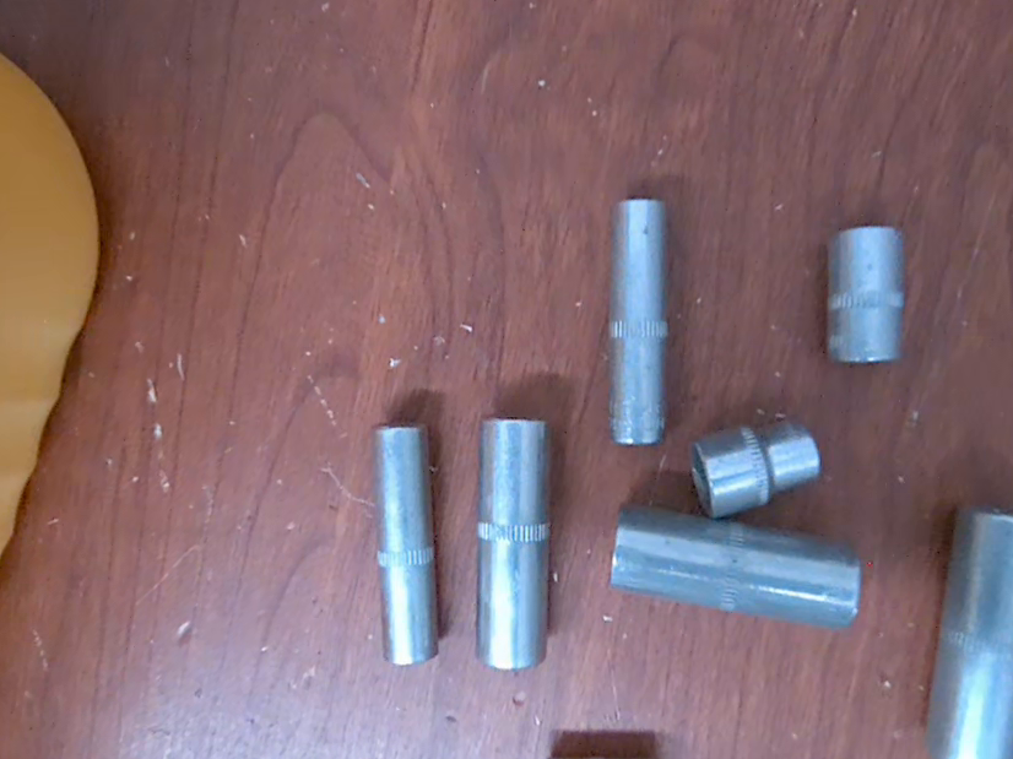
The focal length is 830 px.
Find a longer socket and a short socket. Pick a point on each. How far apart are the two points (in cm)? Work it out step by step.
Longer socket: pixel (716, 565), depth ≈ 15.8 cm
Short socket: pixel (749, 464), depth ≈ 15.7 cm
Difference across the image ≈ 1.9 cm
Depth difference = 15.8 − 15.7 = 0.1 cm
Straight-line distance = √(difference across the image² + depth difference²) = √(1.9² + 0.1²) = 1.9 cm
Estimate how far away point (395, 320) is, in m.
0.177
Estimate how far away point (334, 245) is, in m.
0.177
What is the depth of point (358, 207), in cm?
17.6
